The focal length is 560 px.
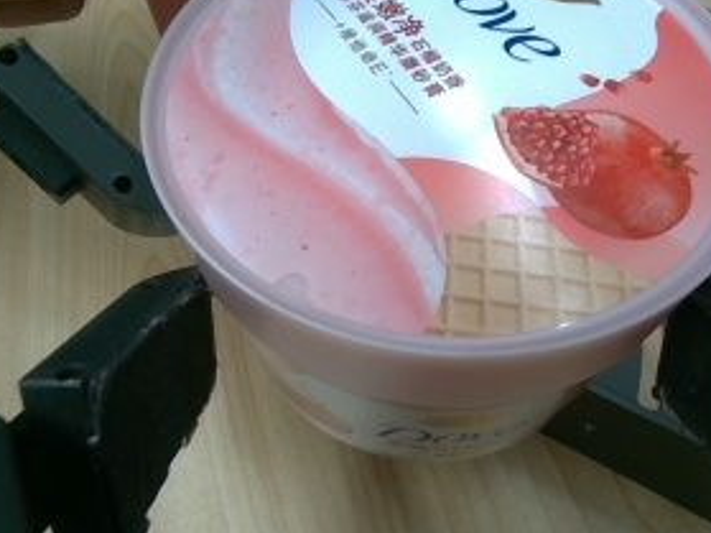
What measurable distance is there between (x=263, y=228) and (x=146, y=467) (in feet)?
0.11

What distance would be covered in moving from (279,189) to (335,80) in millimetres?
19

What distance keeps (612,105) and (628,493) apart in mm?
138

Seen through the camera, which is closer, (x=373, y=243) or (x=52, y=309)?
(x=373, y=243)

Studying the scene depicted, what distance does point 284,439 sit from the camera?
0.589ft

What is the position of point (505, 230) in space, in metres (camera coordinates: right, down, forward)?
(0.018, -0.004, 0.066)

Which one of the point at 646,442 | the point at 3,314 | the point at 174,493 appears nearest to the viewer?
the point at 646,442

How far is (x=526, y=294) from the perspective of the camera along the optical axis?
0.06 m

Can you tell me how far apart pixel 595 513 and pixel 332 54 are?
0.15 m

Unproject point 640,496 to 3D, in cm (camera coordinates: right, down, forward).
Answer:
(8.7, 7.0, 16.4)

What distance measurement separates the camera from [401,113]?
0.07m

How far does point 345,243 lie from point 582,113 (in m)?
0.04

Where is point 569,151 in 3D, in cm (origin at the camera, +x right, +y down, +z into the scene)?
(2.8, -1.5, 7.0)

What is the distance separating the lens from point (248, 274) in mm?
64

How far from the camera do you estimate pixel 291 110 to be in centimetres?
7.6

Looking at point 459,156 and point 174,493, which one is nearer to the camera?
point 459,156

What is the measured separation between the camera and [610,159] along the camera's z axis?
0.227 feet

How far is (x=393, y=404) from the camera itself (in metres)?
0.07

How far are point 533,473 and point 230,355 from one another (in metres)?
0.11

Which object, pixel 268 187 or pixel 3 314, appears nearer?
pixel 268 187

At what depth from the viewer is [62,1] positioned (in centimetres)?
16.5

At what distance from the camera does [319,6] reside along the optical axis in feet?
0.28

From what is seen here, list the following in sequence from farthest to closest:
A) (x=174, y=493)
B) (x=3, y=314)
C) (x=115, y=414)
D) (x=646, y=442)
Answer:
(x=3, y=314)
(x=174, y=493)
(x=646, y=442)
(x=115, y=414)
